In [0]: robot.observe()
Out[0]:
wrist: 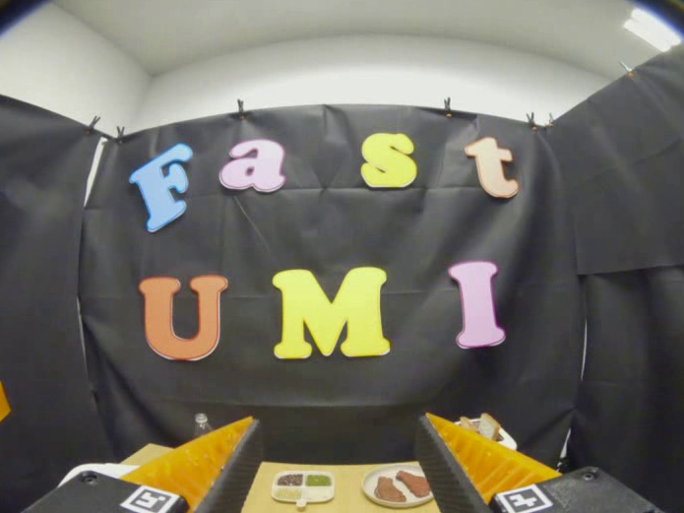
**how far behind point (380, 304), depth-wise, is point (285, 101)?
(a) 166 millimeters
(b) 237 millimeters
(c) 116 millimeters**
b

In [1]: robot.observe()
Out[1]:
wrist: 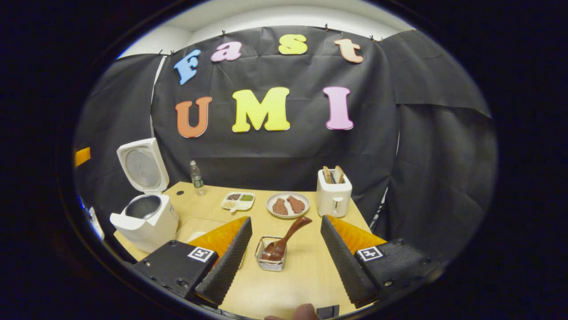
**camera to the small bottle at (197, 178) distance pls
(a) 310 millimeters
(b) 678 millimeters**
b

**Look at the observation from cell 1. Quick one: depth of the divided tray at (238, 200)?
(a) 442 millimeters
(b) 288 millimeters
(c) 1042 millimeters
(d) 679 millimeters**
d

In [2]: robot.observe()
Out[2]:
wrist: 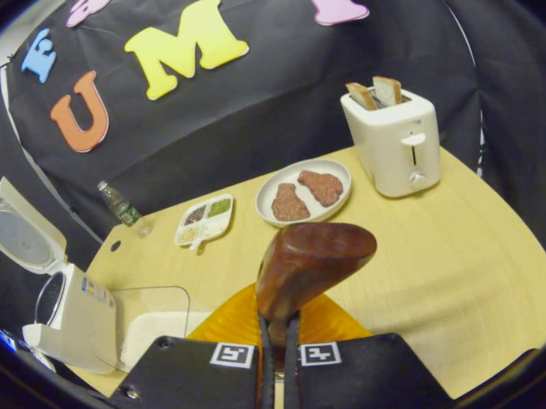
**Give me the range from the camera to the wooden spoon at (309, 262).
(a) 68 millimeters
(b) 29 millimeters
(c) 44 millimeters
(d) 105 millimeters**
a

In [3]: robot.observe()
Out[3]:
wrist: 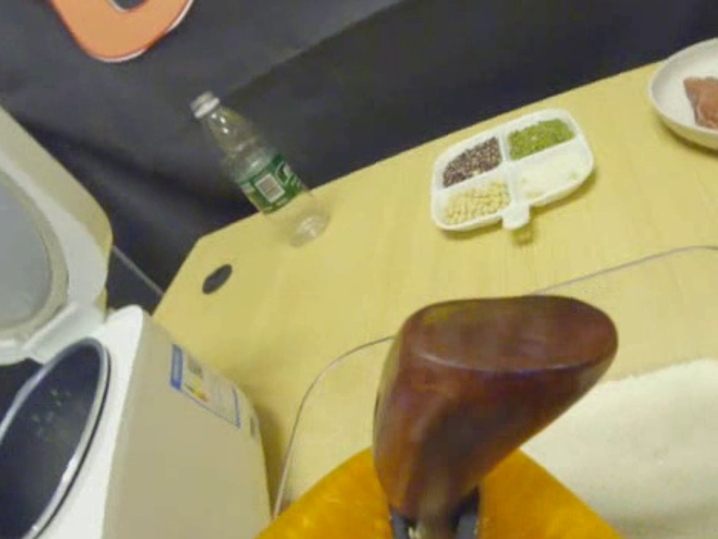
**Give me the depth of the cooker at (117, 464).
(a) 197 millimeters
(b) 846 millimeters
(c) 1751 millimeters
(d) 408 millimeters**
a

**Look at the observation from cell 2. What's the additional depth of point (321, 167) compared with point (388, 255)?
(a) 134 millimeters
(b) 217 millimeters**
b

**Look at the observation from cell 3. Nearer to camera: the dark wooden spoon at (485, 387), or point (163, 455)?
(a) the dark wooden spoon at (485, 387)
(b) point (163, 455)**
a

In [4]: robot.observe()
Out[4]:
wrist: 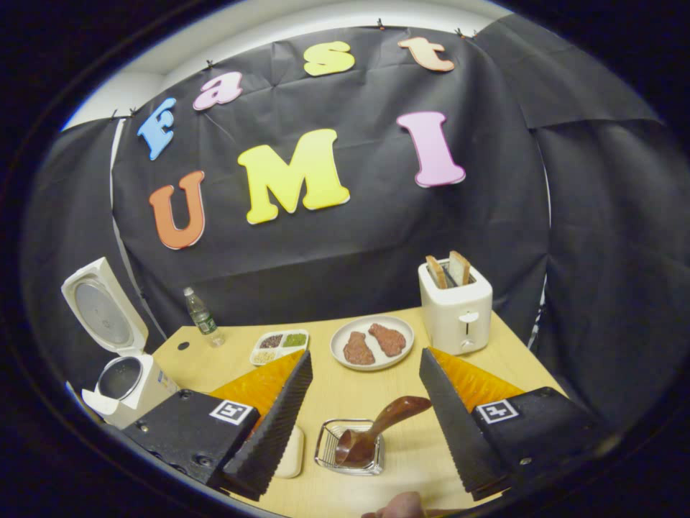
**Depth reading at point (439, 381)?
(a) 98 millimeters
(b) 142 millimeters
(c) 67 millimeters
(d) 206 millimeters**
a

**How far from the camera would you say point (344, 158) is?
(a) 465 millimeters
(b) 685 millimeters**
b

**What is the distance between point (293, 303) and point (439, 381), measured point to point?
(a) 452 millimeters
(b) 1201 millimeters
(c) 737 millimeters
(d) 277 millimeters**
c

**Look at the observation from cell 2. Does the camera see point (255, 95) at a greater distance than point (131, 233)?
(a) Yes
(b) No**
b

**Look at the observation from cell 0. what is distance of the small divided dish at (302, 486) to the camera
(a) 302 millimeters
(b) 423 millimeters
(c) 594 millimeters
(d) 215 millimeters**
c

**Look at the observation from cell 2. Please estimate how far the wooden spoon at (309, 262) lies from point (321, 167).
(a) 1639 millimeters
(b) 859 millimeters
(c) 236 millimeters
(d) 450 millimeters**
d

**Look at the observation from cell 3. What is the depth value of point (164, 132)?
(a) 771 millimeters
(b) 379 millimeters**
a

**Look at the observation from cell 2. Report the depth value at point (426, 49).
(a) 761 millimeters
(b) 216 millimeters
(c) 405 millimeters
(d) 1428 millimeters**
c

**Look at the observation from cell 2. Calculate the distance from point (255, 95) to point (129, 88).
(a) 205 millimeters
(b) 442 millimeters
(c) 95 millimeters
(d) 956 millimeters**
b

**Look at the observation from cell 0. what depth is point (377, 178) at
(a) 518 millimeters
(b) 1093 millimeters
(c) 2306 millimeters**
b

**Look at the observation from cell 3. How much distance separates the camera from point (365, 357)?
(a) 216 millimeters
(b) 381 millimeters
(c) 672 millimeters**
b

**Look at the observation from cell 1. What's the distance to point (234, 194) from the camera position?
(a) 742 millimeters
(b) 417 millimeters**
a

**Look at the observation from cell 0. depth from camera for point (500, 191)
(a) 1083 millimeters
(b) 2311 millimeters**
a

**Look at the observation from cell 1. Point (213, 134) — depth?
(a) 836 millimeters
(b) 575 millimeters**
a

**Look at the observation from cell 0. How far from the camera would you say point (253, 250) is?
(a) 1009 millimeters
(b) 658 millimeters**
a

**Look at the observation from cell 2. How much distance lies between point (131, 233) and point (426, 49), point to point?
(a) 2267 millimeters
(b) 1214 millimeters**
b

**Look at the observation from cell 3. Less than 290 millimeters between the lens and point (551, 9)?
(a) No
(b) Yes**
a

